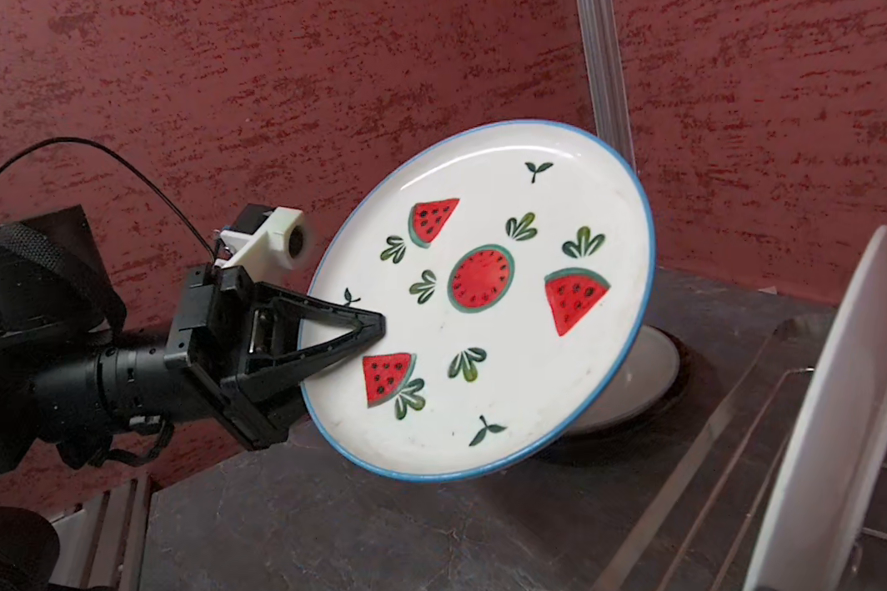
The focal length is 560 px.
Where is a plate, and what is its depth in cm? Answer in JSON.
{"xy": [494, 246], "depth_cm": 31.5}
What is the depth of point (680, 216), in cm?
78.6
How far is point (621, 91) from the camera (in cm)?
79.8
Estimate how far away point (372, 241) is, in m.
0.358
